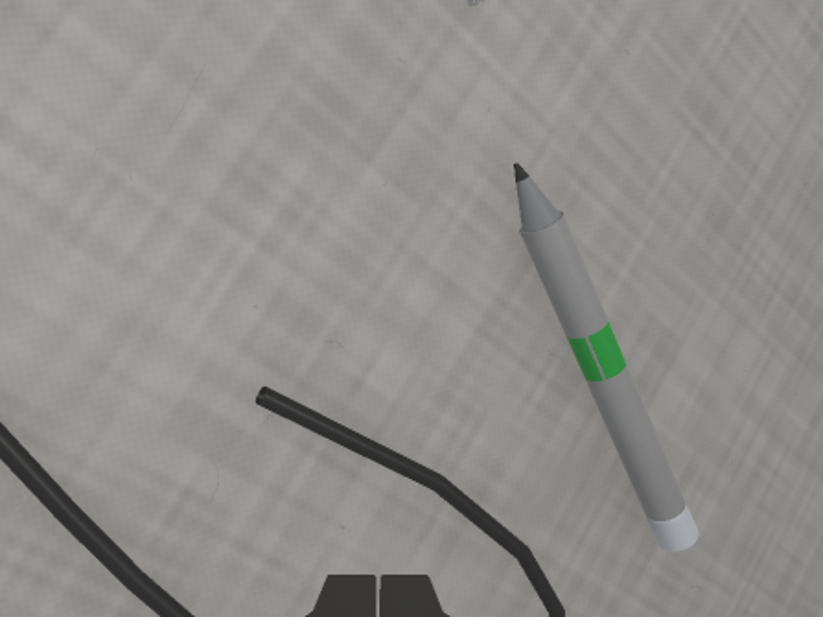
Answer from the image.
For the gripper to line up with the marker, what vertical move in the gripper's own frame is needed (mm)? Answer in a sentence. The marker is 20 millimeters up.
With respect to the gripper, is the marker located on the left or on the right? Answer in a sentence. It's right for the marker.
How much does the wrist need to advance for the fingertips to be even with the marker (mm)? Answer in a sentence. It's 71 millimeters.
